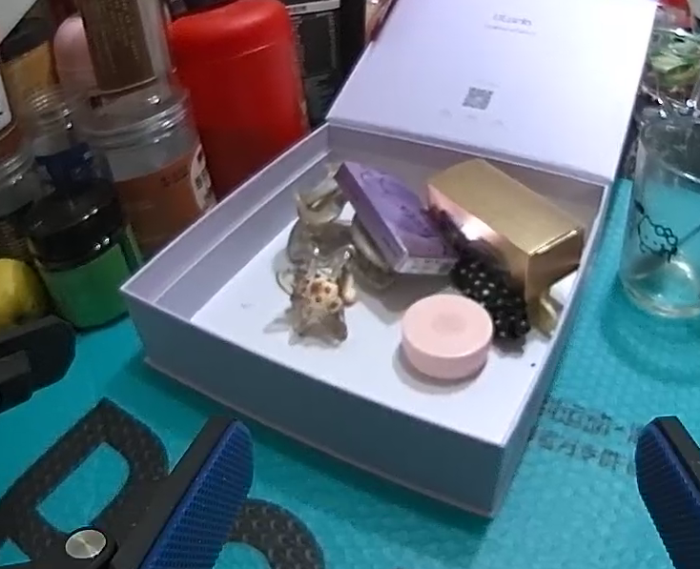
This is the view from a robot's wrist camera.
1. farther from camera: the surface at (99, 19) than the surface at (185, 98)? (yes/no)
no
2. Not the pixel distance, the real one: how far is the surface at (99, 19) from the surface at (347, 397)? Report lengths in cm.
28.7 cm
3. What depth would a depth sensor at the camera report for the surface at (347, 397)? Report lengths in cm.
25.0 cm
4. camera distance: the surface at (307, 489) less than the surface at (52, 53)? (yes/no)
yes
